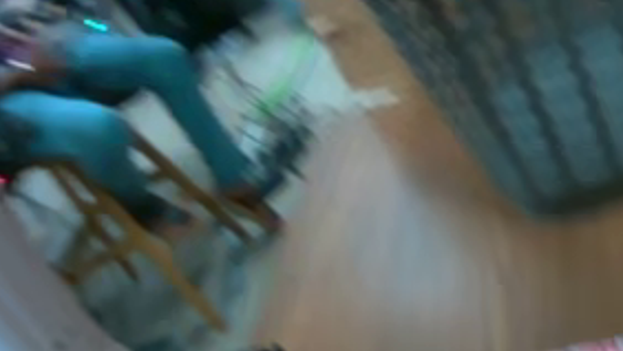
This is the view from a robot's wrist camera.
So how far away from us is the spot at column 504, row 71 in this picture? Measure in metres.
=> It's about 0.489 metres away.
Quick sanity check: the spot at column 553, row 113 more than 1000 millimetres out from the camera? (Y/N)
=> N.
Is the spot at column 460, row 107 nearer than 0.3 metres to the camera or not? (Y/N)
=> N.
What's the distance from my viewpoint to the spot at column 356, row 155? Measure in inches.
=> It's roughly 34.6 inches from the lens.
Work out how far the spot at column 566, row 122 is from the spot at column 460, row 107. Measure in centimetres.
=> About 7.9 centimetres apart.
